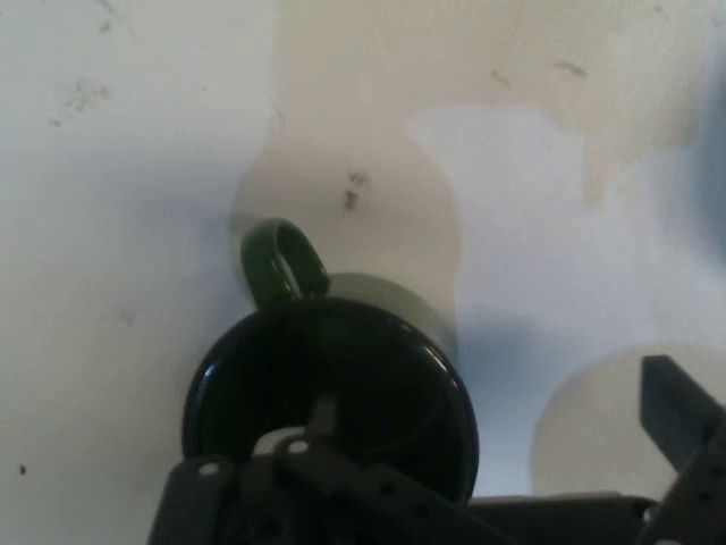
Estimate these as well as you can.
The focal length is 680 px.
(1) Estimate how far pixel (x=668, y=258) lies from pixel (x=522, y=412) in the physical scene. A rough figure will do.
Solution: 3 inches
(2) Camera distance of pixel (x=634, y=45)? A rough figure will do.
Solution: 10 inches
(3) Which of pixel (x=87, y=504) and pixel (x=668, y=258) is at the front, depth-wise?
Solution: Pixel (x=668, y=258)
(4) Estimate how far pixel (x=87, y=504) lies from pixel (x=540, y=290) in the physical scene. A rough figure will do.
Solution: 8 inches
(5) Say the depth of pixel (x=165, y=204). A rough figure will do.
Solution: 11 inches
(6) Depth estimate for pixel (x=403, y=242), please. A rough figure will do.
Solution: 10 inches
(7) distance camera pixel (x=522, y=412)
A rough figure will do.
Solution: 11 inches
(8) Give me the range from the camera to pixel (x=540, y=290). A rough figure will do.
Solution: 10 inches
